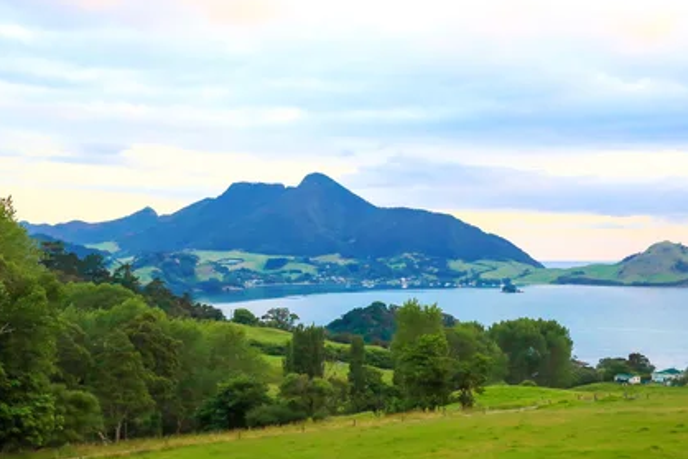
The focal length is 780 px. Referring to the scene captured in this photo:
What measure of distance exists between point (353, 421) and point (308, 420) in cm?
913

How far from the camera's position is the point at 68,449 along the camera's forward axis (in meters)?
39.7

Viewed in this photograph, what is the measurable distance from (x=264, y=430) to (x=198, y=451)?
350 inches

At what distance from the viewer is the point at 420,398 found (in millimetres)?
55455

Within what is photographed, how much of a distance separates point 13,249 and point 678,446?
1809 inches

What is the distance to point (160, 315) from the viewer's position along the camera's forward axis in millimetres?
71833

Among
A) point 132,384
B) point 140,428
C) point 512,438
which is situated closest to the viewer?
point 512,438

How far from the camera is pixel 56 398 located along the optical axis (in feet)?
139

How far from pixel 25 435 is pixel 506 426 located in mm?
22217

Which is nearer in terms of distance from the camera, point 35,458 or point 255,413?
point 35,458

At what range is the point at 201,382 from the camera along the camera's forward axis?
72.0 m

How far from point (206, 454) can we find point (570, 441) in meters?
16.2

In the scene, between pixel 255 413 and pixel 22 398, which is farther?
pixel 255 413

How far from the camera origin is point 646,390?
221 ft

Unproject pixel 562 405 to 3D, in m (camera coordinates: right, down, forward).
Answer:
(13.90, 11.23, 48.40)

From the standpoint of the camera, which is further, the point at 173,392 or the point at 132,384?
the point at 173,392

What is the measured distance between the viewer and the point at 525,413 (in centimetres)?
4236

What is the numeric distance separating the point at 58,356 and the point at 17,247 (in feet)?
32.9

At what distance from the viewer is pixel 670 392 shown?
200ft

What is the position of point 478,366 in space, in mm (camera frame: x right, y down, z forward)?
(9521, 9702, 54414)

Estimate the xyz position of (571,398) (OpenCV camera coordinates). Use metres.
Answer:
(17.32, 12.89, 57.67)

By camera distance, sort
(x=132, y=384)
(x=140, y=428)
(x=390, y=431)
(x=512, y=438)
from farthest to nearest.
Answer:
(x=140, y=428) → (x=132, y=384) → (x=390, y=431) → (x=512, y=438)

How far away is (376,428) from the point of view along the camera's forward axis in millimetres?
40017
